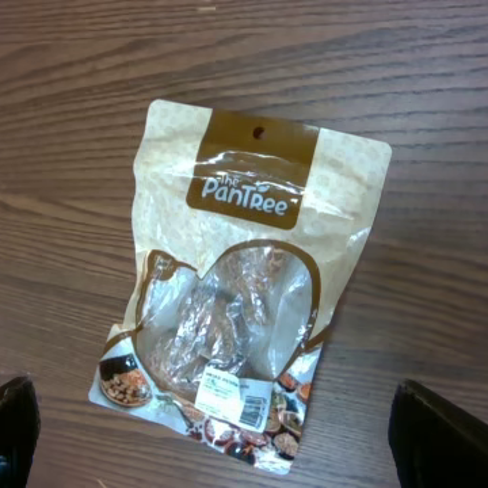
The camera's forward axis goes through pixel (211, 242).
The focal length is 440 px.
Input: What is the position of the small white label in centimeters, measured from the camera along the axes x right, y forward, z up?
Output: (1.4, 29.3, -10.5)
